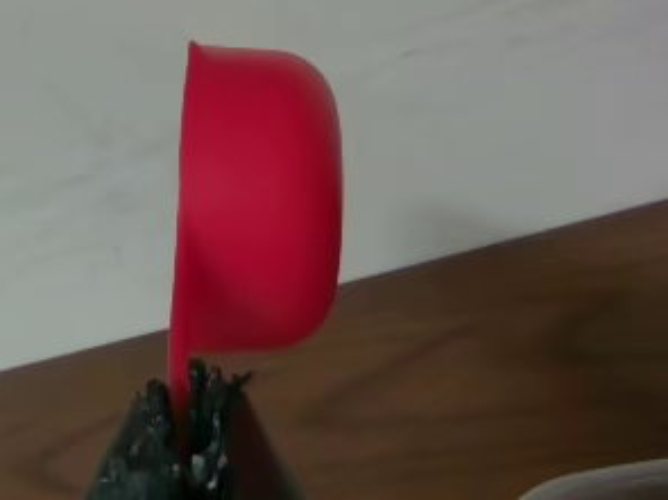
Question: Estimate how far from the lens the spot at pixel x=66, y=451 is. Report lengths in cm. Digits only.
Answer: 47.7

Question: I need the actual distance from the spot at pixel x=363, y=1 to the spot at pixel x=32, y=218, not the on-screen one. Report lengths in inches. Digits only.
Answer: 10.3

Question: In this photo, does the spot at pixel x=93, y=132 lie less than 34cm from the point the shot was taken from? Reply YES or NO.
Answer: NO

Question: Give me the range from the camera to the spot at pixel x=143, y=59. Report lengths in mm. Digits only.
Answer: 414

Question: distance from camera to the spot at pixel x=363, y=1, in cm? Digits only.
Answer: 40.1

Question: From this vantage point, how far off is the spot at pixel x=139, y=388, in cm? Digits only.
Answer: 50.3

